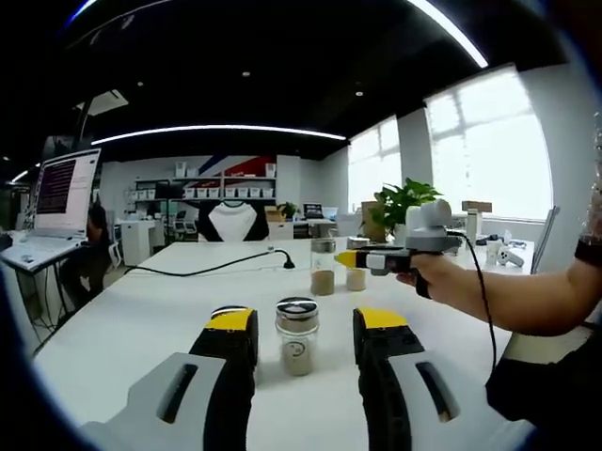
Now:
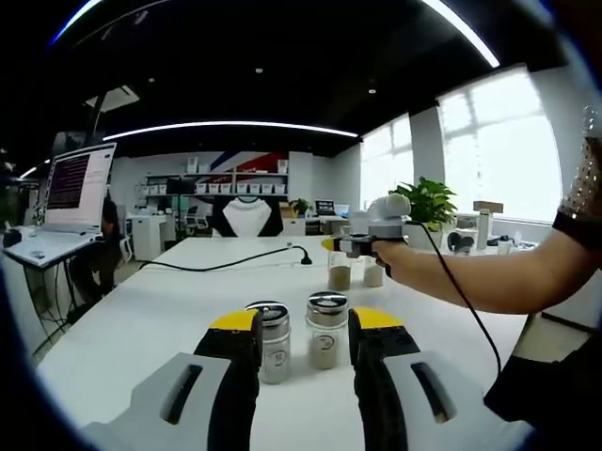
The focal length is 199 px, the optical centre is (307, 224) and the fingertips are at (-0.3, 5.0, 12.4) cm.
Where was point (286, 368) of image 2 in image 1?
[260, 373]
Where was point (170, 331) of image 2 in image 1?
[158, 335]
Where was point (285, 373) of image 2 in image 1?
[258, 378]
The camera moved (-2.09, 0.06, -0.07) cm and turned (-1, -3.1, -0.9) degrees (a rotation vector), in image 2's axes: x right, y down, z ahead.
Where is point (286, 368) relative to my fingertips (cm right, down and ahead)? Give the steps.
Match in image 1: (260, 373)
Lens distortion: too large to triangulate
Depth by eye: about 16.8 cm
Right of the camera: about -2.2 cm
Down from the camera: about 15.3 cm
Offset = (right, down, depth) - fingertips = (-2.2, 15.3, 16.8) - (-0.3, 5.0, 12.4) = (-1.9, 10.3, 4.4) cm
If I closed now, would that point be between the fingertips? no
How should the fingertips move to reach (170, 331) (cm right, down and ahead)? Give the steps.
Match in image 1: (158, 335)
Lens distortion: too large to triangulate
Depth by eye: about 21.9 cm
Right of the camera: about -21.1 cm
Down from the camera: about 16.6 cm
Offset = (right, down, depth) - fingertips = (-21.1, 16.6, 21.9) - (-0.3, 5.0, 12.4) = (-20.8, 11.6, 9.5) cm
If I closed now, would that point be between the fingertips? no
